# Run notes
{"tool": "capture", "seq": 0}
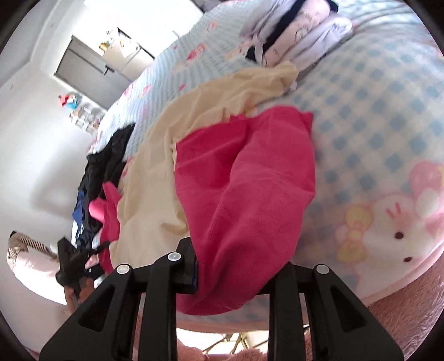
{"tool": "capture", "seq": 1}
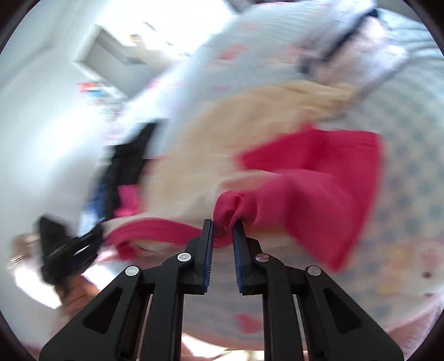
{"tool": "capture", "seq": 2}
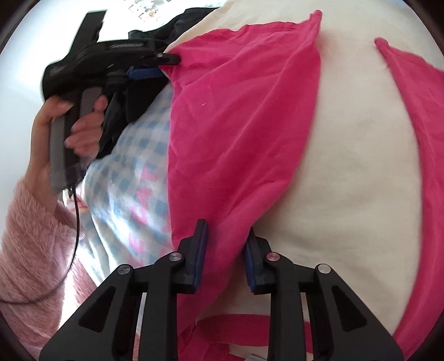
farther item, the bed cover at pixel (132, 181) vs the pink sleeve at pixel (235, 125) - the bed cover
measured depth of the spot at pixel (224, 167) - 12cm
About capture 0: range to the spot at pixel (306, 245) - 14cm
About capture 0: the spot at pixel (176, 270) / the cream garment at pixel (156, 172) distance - 30cm
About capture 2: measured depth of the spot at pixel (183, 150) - 14cm
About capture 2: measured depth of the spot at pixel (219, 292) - 10cm
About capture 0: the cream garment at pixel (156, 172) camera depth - 34cm
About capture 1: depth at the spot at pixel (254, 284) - 6cm
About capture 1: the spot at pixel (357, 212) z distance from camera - 12cm
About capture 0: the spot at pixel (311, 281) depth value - 6cm
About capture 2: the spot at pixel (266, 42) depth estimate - 15cm
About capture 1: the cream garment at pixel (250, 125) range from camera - 29cm
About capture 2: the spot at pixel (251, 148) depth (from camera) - 12cm
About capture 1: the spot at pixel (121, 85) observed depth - 235cm
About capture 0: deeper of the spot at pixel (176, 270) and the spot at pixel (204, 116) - the spot at pixel (204, 116)
